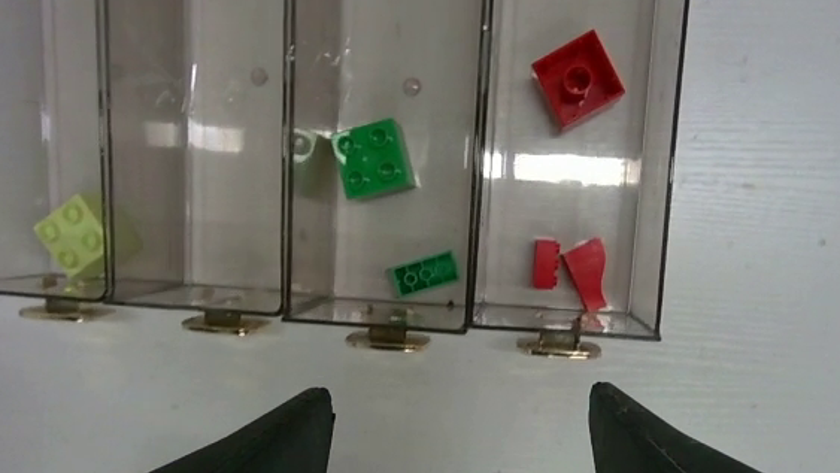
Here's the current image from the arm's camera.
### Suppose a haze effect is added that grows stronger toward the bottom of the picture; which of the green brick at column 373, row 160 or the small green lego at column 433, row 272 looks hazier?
the small green lego

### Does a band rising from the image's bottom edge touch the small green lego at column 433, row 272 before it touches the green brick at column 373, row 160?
yes

